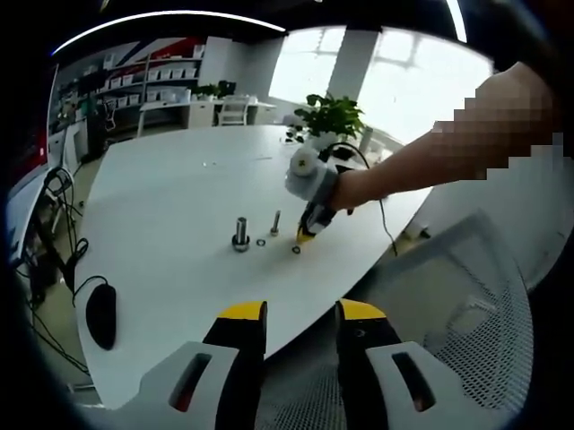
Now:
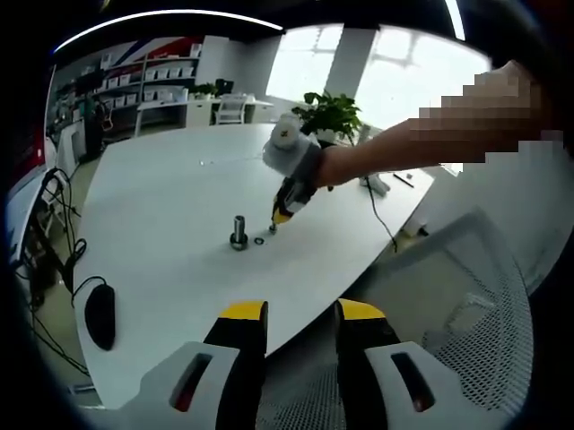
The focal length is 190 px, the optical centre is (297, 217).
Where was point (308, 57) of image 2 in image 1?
[311, 59]
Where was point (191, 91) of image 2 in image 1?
[194, 92]
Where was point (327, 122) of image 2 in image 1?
[330, 124]
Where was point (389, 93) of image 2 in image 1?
[392, 95]
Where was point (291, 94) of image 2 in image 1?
[294, 96]
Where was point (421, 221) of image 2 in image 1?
[423, 224]
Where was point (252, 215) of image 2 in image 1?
[255, 218]
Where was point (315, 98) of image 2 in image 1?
[317, 100]
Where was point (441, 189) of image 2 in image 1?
[442, 192]
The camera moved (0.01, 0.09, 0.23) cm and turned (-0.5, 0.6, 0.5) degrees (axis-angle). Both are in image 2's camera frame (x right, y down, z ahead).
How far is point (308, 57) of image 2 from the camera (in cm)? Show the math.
Same point in image 1: (311, 59)
Lens distortion: too large to triangulate
Depth ≈ 273.0 cm
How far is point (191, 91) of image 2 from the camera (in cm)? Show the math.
Same point in image 1: (194, 92)
Lens distortion: too large to triangulate
Depth ≈ 242.3 cm
